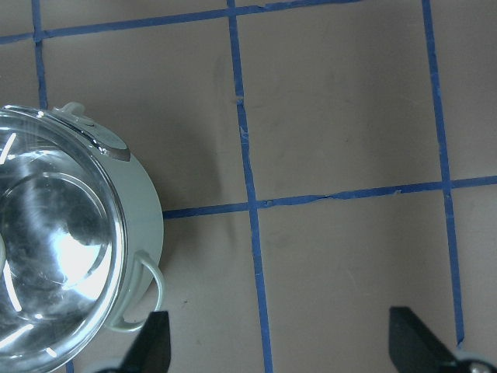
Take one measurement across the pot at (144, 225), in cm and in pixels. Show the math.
Real size: about 22.7 cm
Edge pixels: (82, 106), (82, 350)
Apparent size = 350 - 106 = 244 px
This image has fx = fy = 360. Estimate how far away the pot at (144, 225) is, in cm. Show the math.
Distance = focal length * real size / apparent size = 360 * 22.7 / 244 = 33.5 cm
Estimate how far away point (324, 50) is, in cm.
43.1
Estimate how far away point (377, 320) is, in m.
0.43
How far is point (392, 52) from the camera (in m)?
0.43
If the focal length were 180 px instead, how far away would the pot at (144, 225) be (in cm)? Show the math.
Distance = focal length * real size / apparent size = 180 * 22.7 / 244 = 16.7 cm
